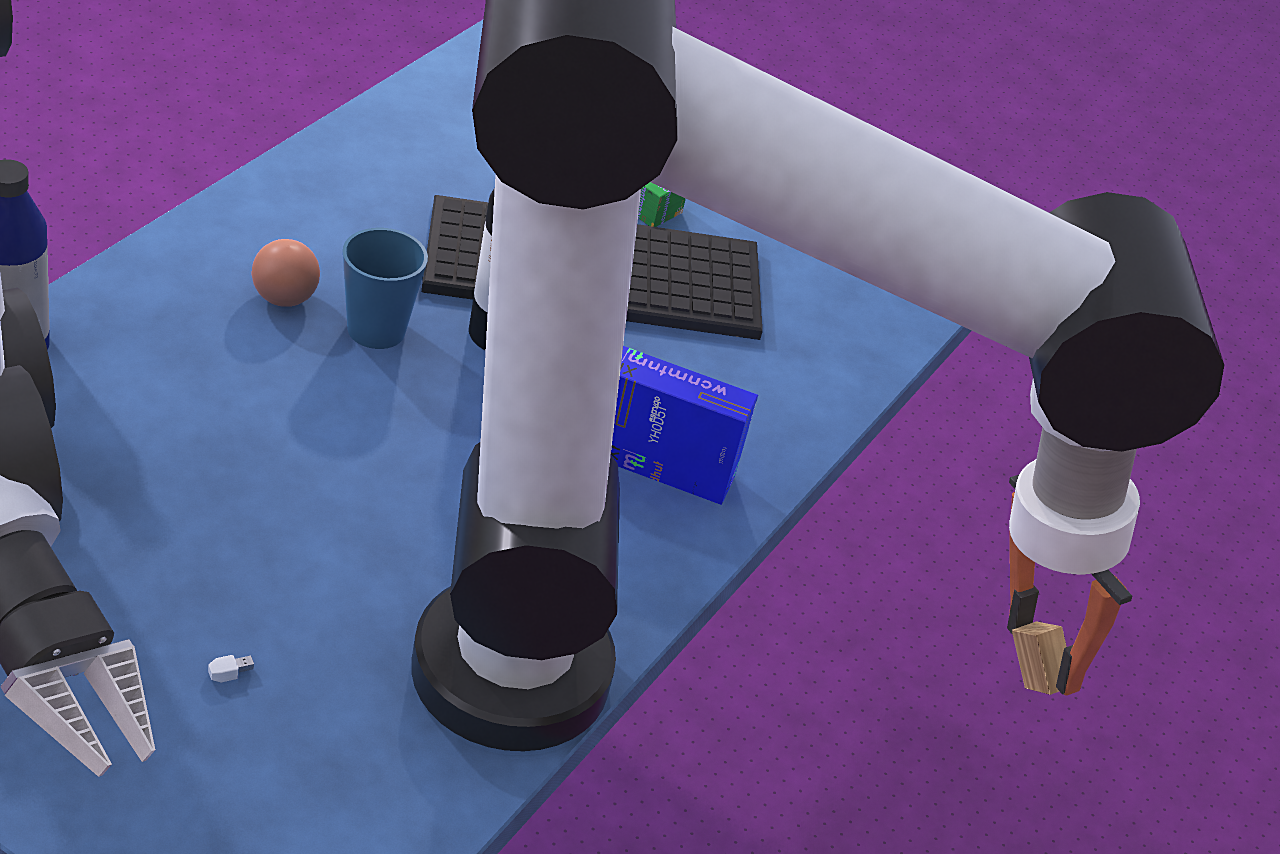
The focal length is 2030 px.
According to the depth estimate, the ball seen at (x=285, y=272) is 1.68 metres from the camera.
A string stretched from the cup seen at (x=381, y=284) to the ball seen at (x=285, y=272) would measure 0.09 metres.
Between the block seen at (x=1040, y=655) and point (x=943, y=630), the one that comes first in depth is the block seen at (x=1040, y=655).
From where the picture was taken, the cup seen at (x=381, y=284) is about 1.64 metres away.
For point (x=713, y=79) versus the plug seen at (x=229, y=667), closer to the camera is point (x=713, y=79).
